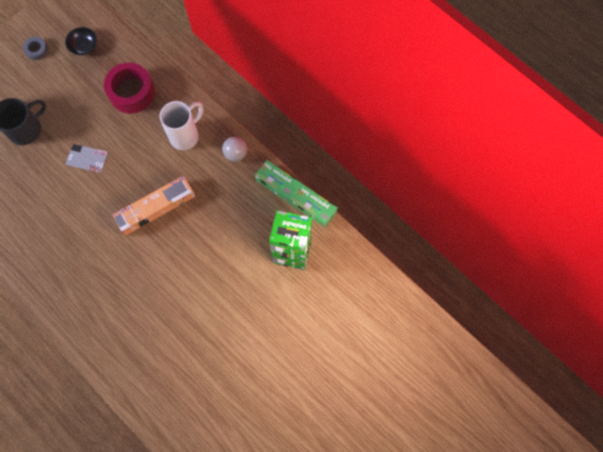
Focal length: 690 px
1. What is the depth value of the mug at pixel (16, 116) in meters?
1.64
2. What is the distance between the camera and the surface at (210, 82) in meters?
2.38
3. Compare the surface at (225, 100) with the card at pixel (86, 158): which one is closer to the camera?
card at pixel (86, 158)
